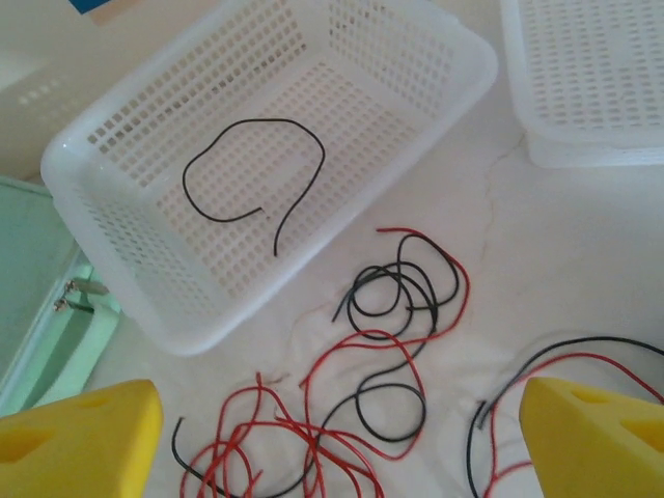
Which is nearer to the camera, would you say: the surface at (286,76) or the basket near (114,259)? the basket near (114,259)
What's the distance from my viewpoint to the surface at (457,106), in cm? 30.8 centimeters
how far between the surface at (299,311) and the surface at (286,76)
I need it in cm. 27.6 centimeters
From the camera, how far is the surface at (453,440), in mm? 326 millimeters
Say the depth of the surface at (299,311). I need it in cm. 38.5 centimeters
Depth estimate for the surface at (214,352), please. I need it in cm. 38.8 centimeters
